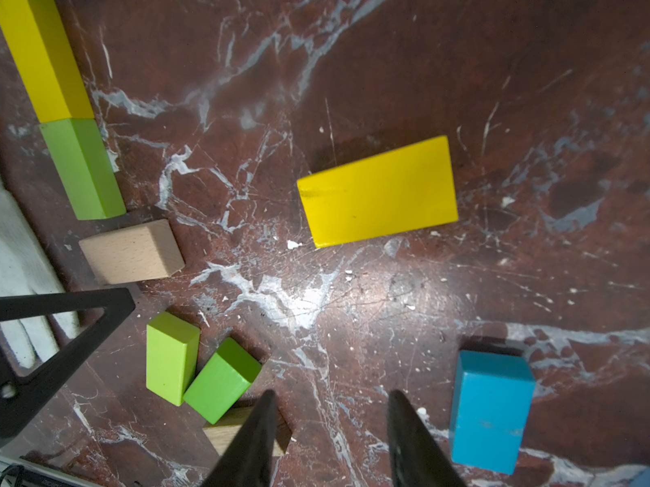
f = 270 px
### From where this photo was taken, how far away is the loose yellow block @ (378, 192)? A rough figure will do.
11 centimeters

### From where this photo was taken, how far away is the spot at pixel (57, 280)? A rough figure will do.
21 centimeters

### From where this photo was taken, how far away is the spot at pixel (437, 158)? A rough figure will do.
10 centimeters

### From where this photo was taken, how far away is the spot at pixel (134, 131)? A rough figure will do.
15 centimeters

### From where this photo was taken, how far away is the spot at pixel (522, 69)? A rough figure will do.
9 centimeters

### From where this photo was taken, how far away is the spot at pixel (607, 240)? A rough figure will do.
10 centimeters

